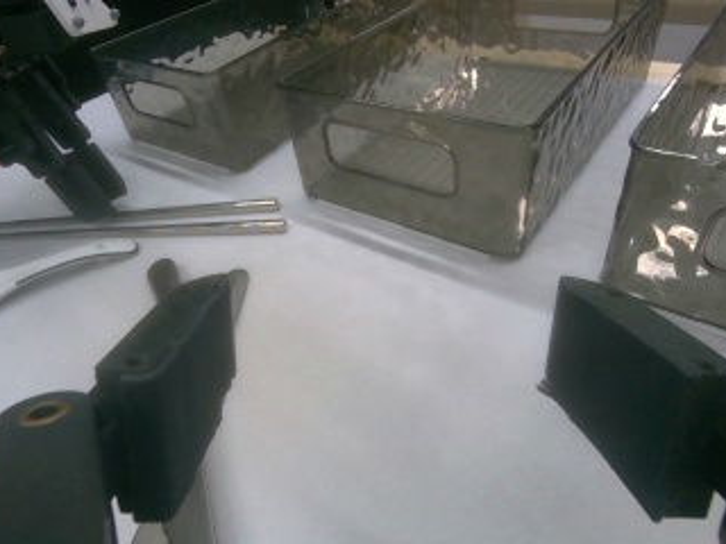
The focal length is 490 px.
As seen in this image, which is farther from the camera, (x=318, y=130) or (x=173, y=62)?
(x=173, y=62)

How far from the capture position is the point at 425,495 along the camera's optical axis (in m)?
0.18

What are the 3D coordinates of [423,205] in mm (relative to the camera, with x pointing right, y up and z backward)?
(33, 37, -272)

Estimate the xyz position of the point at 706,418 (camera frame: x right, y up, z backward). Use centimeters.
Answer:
(4.6, -2.0, -6.7)

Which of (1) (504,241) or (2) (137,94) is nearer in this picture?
(1) (504,241)

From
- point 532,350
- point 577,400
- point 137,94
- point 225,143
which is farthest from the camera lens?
point 137,94

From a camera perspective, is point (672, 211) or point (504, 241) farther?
point (504, 241)

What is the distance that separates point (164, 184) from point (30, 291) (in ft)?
0.40

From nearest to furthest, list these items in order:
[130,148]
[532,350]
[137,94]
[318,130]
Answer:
[532,350]
[318,130]
[137,94]
[130,148]

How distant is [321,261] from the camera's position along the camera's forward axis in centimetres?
28.0

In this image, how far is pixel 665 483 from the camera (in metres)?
0.07

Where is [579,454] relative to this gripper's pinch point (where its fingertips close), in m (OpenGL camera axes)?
(0.075, -0.061, -0.071)

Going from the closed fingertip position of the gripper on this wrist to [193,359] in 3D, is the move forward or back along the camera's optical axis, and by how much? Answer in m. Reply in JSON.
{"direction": "back", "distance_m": 0.038}

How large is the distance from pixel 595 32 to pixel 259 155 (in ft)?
0.95

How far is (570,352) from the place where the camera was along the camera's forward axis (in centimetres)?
9.1

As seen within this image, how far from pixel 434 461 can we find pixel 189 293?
0.442 feet

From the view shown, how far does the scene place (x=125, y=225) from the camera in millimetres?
329

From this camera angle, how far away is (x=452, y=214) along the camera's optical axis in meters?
0.26

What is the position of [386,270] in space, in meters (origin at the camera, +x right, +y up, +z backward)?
(0.013, 0.001, -0.268)

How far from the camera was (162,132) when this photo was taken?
391 mm

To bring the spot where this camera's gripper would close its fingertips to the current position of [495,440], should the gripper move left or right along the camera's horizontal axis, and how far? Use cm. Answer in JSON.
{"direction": "right", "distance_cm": 4.6}

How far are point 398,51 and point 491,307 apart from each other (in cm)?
22.7

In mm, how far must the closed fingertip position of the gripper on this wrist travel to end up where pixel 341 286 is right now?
152

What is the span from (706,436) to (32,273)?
1.089 ft

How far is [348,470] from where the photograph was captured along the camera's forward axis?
0.19 m

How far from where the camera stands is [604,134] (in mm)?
334

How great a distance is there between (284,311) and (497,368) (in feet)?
0.36
